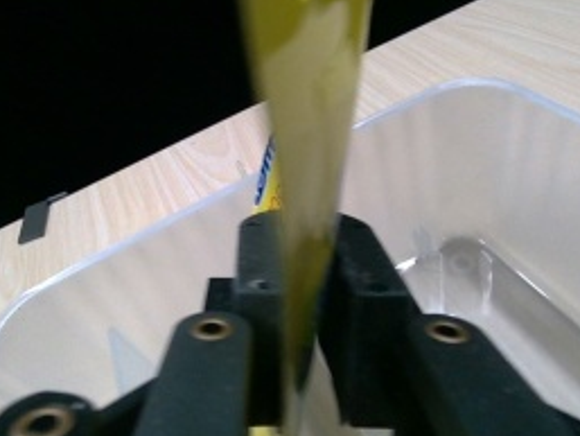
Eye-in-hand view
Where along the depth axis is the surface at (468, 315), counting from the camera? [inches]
9.5 in
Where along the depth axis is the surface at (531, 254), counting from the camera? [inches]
9.7 in
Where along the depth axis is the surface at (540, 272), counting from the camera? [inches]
9.6 in
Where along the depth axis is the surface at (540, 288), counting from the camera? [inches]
9.5 in
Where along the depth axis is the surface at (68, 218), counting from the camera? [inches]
14.9 in
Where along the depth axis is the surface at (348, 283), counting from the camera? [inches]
3.1 in
